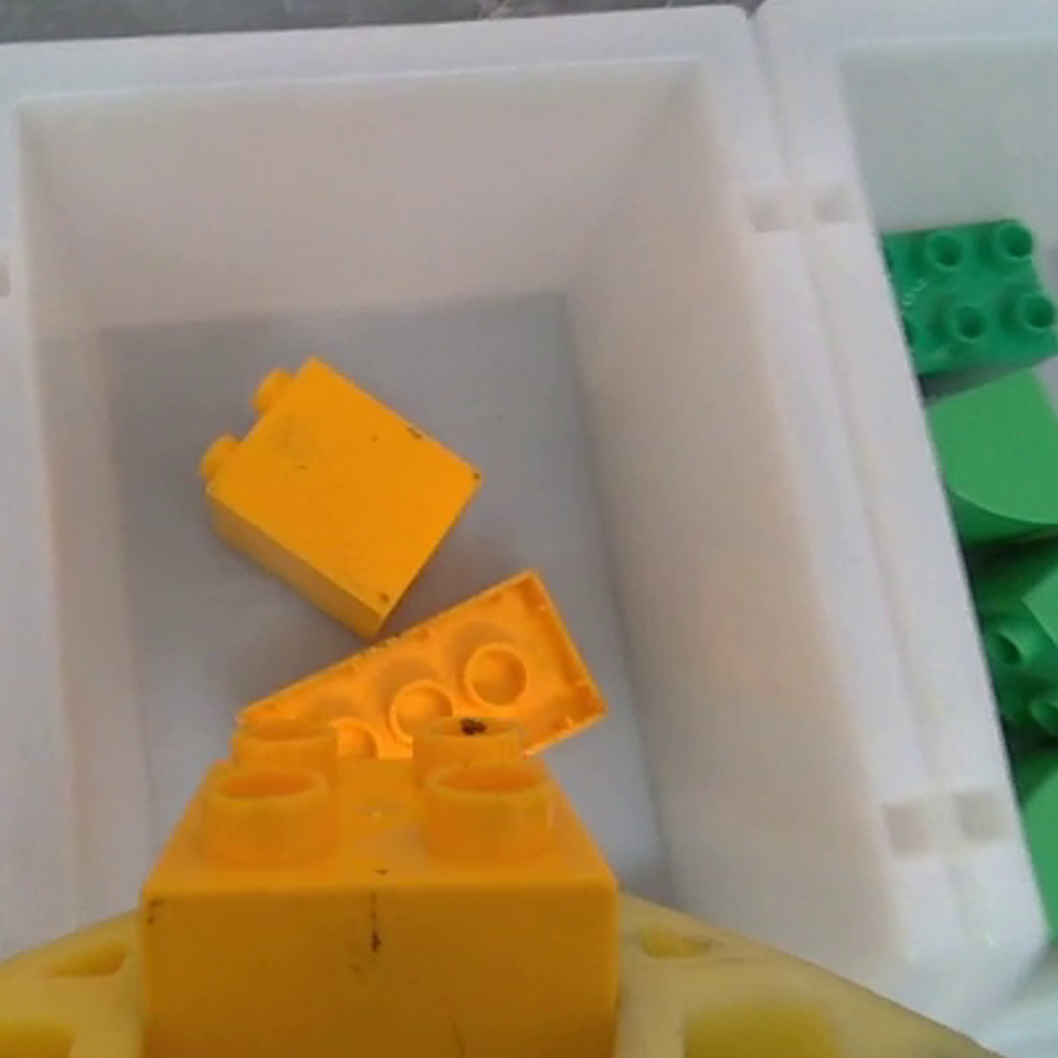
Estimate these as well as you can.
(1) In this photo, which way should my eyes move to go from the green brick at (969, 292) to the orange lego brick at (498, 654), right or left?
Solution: left
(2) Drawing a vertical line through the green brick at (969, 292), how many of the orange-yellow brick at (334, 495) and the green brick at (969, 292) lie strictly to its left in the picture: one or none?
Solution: one
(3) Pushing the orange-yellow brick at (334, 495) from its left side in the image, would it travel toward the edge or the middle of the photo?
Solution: the middle
